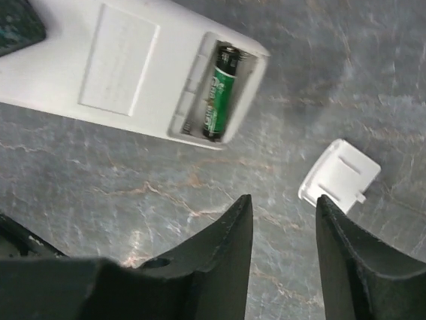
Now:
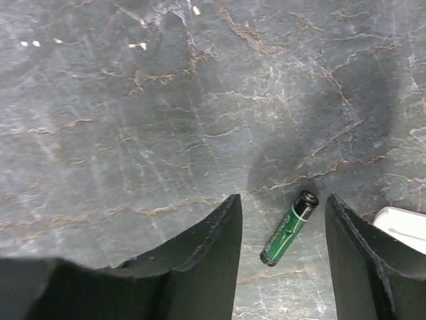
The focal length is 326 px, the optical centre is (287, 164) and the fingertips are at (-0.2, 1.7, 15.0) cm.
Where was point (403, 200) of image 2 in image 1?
[356, 140]
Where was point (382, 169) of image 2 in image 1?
[352, 114]
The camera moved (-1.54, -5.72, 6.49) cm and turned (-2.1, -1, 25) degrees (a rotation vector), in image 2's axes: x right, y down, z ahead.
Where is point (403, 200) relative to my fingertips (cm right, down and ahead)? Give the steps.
Match in image 1: (356, 140)
Lens distortion: small
Corrected for the turn = (356, 140) rotated by (2.1, 1, -25) degrees = (343, 100)
Disparity in y = 100 − 200 = -100 px
Pixels from centre = 100 − 164 = -64 px
Depth = (focal length × move down − pixels from centre × move ahead) ÷ disparity = (326 × (-5.72) − (-64) × 6.49) ÷ (-100) = (-1864.72 − (-415.36)) ÷ (-100) = -1449.36 ÷ (-100) = 14.5 cm
Right of the camera = (x − centre x) × depth ÷ focal length = (403 − 287) × 14.5 ÷ 326 = 5.2 cm
Down from the camera = (y − centre y) × depth ÷ focal length = (200 − 164) × 14.5 ÷ 326 = 1.6 cm
From the fingertips = (right, down, depth) − fingertips = (5.2, 1.6, 14.5) − (-0.2, 1.7, 15.0) = (5.4, -0.1, -0.5) cm
Between the fingers? no
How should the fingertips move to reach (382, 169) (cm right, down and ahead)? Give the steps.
Match in image 1: (352, 114)
Lens distortion: small
Corrected for the turn = (352, 114) rotated by (2.1, 1, -25) degrees = (328, 78)
Disparity in y = 78 − 169 = -91 px
Pixels from centre = 78 − 164 = -86 px
Depth = (focal length × move down − pixels from centre × move ahead) ÷ disparity = (326 × (-5.72) − (-86) × 6.49) ÷ (-91) = (-1864.72 − (-558.14)) ÷ (-91) = -1306.58 ÷ (-91) = 14.4 cm
Right of the camera = (x − centre x) × depth ÷ focal length = (382 − 287) × 14.4 ÷ 326 = 4.2 cm
Down from the camera = (y − centre y) × depth ÷ focal length = (169 − 164) × 14.4 ÷ 326 = 0.2 cm
From the fingertips = (right, down, depth) − fingertips = (4.2, 0.2, 14.4) − (-0.2, 1.7, 15.0) = (4.4, -1.5, -0.6) cm
Between the fingers? maybe
